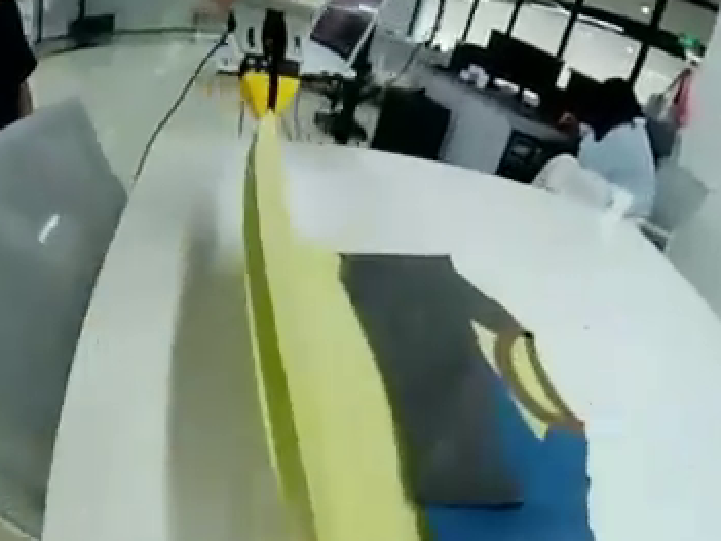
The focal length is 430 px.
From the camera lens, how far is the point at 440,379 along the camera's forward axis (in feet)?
1.200

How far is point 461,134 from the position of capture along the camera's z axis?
2526 millimetres

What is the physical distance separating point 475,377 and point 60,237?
0.417 metres

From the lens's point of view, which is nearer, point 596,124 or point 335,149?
point 335,149

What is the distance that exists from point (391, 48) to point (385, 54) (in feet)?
0.575

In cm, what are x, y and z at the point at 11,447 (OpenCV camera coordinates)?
(-22.3, 10.1, 19.4)

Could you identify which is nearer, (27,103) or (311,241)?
(311,241)

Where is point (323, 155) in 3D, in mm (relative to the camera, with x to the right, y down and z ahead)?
(-60, -202, 740)

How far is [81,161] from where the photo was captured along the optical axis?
0.417 metres

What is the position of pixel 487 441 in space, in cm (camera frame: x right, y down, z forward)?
(10.5, 13.2, 31.9)

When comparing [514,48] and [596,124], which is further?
[514,48]

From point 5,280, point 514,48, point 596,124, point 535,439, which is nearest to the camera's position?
point 5,280

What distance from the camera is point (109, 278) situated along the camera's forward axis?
37.1 cm

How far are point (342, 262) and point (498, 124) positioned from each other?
2.090 metres

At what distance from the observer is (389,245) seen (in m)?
0.534

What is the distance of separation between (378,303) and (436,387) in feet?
0.357

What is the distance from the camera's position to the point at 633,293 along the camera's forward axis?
0.672 metres

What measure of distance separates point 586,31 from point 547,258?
13.899ft

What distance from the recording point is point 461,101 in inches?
98.78

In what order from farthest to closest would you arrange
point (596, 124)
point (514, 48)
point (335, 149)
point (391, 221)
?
point (514, 48), point (596, 124), point (335, 149), point (391, 221)

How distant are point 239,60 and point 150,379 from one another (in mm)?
287

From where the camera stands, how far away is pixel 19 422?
8.44 inches

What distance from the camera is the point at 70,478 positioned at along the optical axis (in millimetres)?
210
